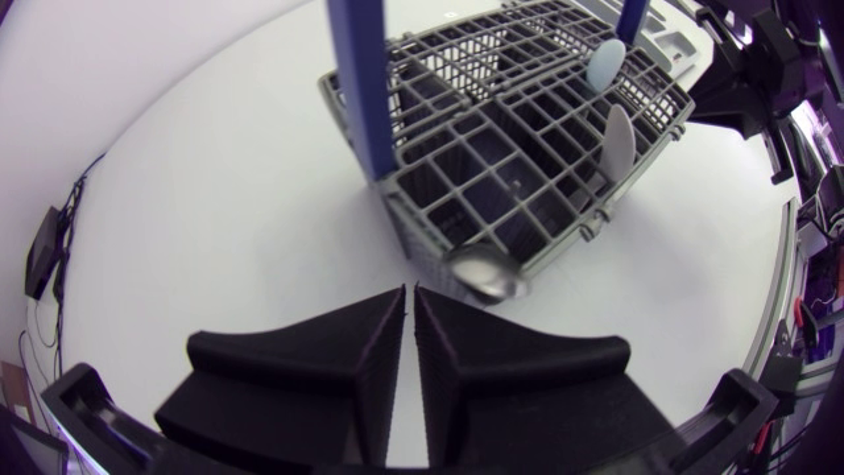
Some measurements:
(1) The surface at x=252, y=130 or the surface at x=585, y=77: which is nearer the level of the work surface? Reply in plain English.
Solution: It's the surface at x=252, y=130.
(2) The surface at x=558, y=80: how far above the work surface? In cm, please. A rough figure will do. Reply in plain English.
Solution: Its height is 12 centimeters.
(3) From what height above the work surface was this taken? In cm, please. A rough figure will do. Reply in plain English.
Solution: It's 22 centimeters up.
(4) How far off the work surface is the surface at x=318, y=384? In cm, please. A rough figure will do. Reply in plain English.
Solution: Its height is 18 centimeters.
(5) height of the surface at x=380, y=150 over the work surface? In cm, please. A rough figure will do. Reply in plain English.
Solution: It's 12 centimeters up.
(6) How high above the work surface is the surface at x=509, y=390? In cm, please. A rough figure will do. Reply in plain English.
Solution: Its height is 18 centimeters.
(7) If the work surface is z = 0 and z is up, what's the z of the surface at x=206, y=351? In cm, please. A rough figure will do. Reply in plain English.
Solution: Its height is 18 centimeters.
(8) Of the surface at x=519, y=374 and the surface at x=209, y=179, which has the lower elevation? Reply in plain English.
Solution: The surface at x=209, y=179 is lower.
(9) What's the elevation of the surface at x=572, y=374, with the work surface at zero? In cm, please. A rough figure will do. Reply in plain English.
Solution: It's 18 centimeters up.
